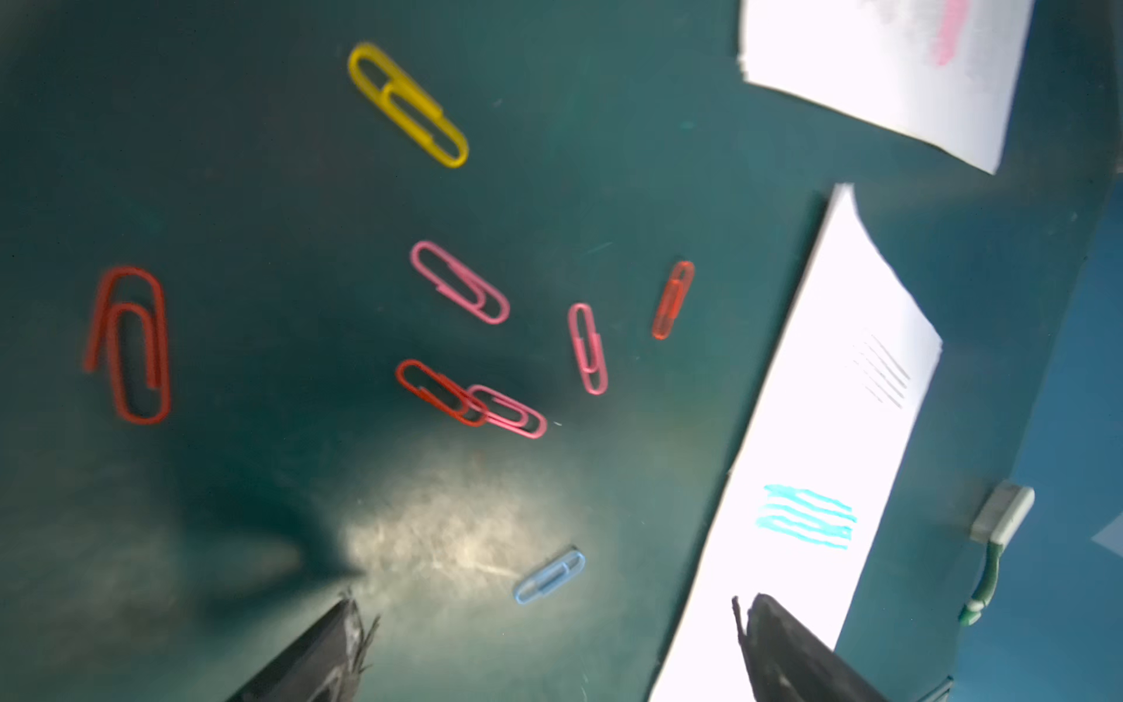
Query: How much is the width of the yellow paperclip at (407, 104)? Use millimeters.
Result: 10 millimetres
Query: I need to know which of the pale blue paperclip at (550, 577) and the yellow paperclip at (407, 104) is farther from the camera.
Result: the pale blue paperclip
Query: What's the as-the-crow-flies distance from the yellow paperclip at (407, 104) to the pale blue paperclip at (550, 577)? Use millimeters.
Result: 141 millimetres
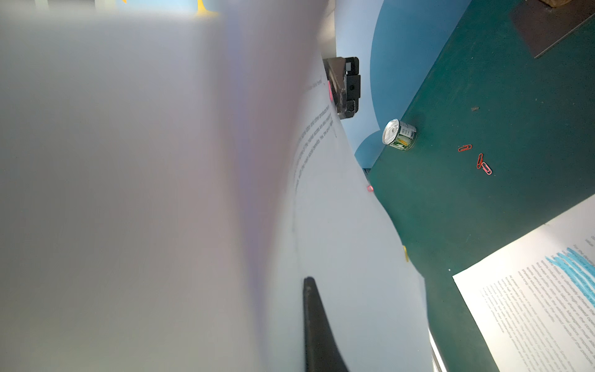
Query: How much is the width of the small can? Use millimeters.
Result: 92 millimetres
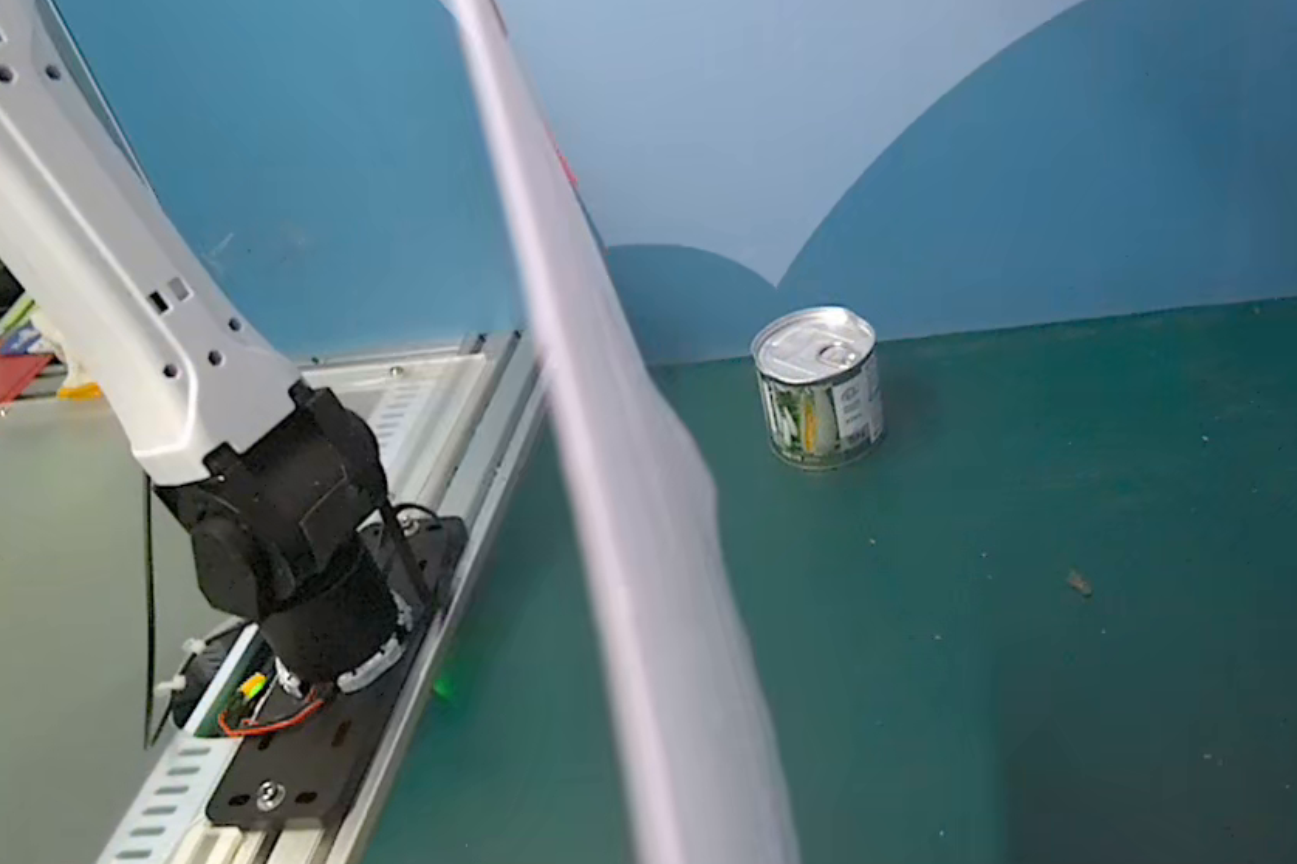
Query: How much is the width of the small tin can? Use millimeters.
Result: 74 millimetres
